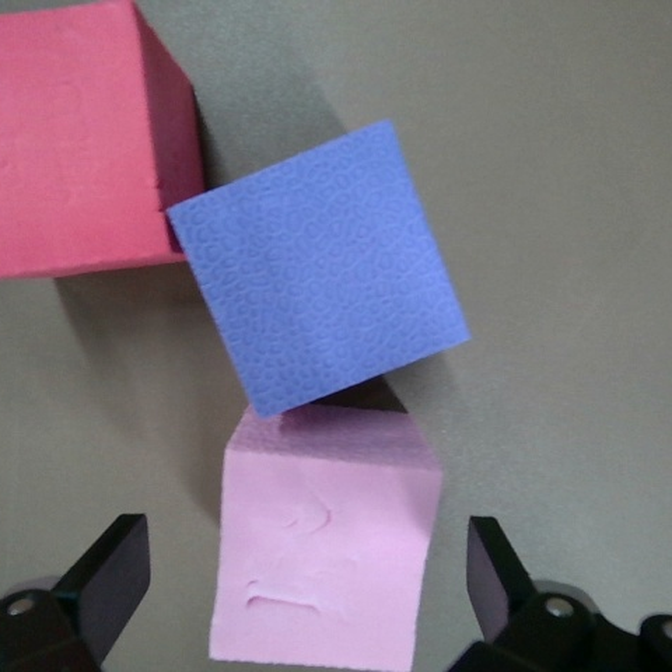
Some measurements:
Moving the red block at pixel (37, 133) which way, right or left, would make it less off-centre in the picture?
right
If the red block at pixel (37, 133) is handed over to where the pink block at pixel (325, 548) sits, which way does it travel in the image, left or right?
right
